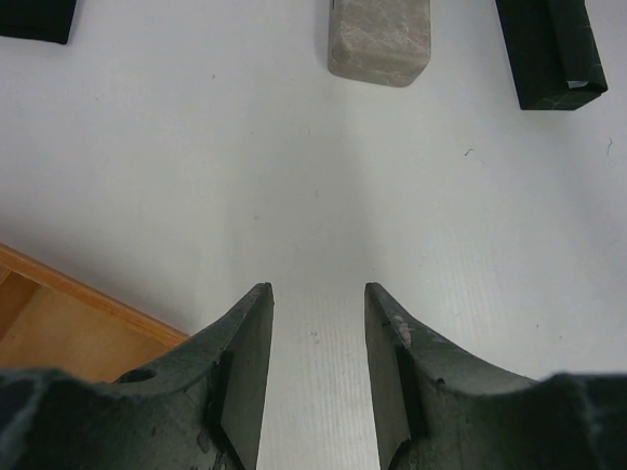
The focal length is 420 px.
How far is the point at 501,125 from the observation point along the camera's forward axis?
32.6cm

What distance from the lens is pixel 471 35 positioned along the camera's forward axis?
33.6 cm

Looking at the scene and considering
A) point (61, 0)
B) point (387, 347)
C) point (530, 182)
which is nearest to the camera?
point (387, 347)

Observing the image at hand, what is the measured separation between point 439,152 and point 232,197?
0.15 metres

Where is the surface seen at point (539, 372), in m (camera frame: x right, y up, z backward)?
(0.161, -0.098, -0.294)

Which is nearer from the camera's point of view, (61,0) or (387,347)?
(387,347)

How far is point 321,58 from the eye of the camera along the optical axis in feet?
0.99

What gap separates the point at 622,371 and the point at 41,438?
38.6 cm

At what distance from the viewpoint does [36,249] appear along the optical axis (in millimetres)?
238

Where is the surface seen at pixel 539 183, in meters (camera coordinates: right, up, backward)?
(0.177, 0.041, -0.324)

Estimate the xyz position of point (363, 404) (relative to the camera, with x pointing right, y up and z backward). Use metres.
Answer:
(0.032, -0.106, -0.262)

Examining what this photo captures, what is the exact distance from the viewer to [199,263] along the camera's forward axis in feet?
0.84

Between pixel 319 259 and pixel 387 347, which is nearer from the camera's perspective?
pixel 387 347

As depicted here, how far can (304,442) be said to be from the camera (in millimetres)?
250

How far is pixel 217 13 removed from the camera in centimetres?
29.0

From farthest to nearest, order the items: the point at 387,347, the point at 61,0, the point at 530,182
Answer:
the point at 530,182 → the point at 61,0 → the point at 387,347

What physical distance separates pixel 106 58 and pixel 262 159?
0.380ft

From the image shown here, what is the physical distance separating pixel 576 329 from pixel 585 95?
17.7 centimetres

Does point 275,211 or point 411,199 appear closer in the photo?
point 275,211

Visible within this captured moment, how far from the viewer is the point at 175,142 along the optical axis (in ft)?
0.88

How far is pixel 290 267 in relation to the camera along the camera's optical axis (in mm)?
268

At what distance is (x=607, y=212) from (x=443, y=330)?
17.9 centimetres

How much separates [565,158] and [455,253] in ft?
0.44
